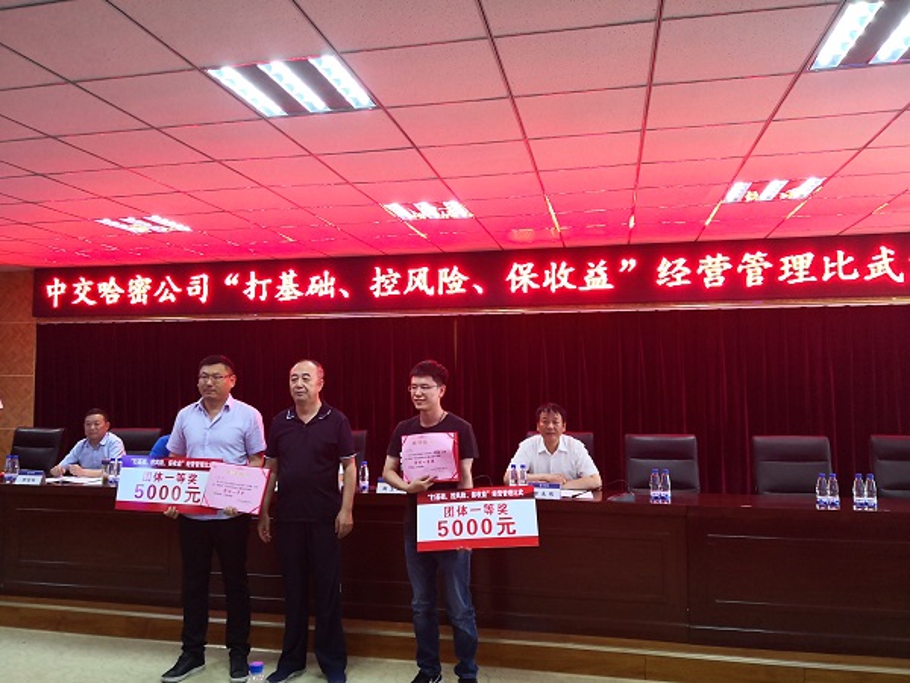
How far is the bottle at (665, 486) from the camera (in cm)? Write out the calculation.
Endpoints: (665, 468), (666, 503)
Physical size ≈ 20.4 cm
Size in pixels = √((666 − 665)² + (503 − 468)²) = 35 px
Focal length ≈ 710 px
Depth = focal length × physical size ÷ size in pixels = 710 × 20.4 ÷ 35 = 413.8 cm
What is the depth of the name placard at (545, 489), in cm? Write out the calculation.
Endpoints: (529, 484), (561, 497)
Physical size ≈ 20.8 cm
Size in pixels = √((561 − 529)² + (497 − 484)²) = 35 px
Depth = focal length × physical size ÷ size in pixels = 710 × 20.8 ÷ 35 = 421.9 cm
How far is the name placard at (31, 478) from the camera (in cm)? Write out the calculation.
Endpoints: (15, 477), (44, 478)
Physical size ≈ 19.9 cm
Size in pixels = √((44 − 15)² + (478 − 477)²) = 29 px
Depth = focal length × physical size ÷ size in pixels = 710 × 19.9 ÷ 29 = 487.2 cm
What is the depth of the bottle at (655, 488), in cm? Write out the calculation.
Endpoints: (654, 468), (655, 503)
Physical size ≈ 20.4 cm
Size in pixels = √((655 − 654)² + (503 − 468)²) = 35 px
Depth = focal length × physical size ÷ size in pixels = 710 × 20.4 ÷ 35 = 413.8 cm
